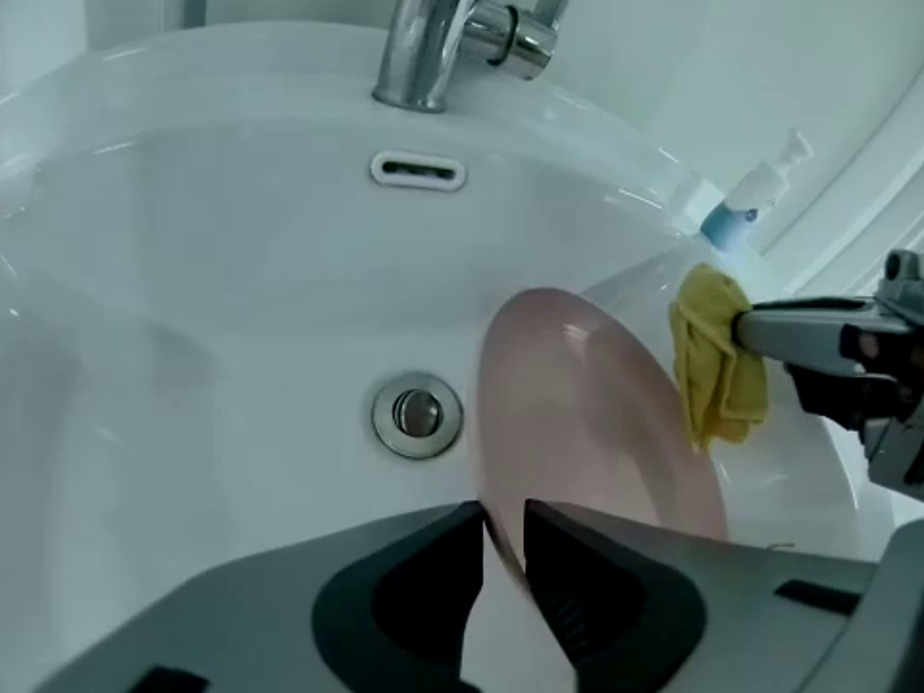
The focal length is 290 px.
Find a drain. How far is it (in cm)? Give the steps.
Location: (414, 414)
Endpoints: (416, 374), (416, 459)
Span in pixels = 459 - 374 = 85 px
Physical span ~ 6.1 cm
Distance = focal length * physical span / span in pixels = 290 * 6.1 / 85 = 20.8 cm
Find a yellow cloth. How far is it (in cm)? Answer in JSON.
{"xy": [722, 384], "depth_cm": 16.8}
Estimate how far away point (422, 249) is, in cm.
18.1
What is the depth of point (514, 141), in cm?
17.0
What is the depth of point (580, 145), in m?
0.241
